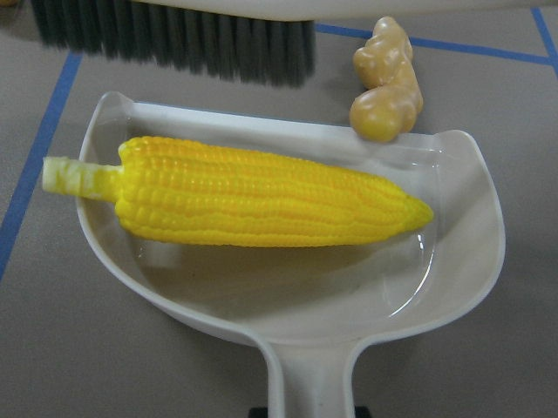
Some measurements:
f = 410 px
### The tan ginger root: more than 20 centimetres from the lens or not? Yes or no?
Yes.

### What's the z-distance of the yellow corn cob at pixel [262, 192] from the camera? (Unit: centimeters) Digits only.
19.1

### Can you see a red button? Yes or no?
No.

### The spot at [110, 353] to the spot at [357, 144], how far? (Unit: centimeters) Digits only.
19.5

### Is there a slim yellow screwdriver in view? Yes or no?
No.

